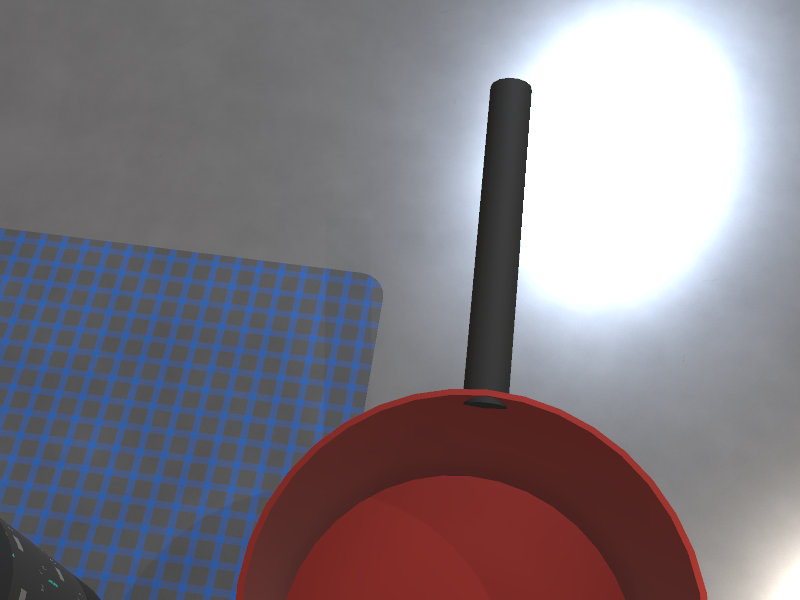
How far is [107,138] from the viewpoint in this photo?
67.0 centimetres

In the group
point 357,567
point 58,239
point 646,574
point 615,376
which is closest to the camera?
point 646,574

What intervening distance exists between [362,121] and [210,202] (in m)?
0.120

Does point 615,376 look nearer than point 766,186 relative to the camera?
Yes

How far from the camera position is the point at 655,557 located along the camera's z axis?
18.14 inches

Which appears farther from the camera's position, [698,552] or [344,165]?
[344,165]

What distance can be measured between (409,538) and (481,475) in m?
0.053

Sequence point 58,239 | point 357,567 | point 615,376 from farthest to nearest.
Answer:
point 58,239, point 615,376, point 357,567

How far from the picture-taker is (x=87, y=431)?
1.865ft

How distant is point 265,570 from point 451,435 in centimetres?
11.5

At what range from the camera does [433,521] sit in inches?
21.27

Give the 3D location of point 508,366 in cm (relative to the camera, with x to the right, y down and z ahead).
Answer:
(5.2, 3.2, 46.6)

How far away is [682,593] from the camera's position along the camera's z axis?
435 mm

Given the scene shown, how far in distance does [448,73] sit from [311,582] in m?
0.368

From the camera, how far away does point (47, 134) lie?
2.203ft

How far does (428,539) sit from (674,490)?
0.143 m

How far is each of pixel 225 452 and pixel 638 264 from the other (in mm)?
283

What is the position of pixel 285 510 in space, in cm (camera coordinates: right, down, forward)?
(-5.3, 9.7, 45.2)

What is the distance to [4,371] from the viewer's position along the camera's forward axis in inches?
23.08

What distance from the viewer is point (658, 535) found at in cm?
45.0

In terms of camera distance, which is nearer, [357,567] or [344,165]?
[357,567]

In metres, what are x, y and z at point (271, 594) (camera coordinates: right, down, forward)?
(-0.063, 0.144, 0.478)

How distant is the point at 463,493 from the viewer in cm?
54.8
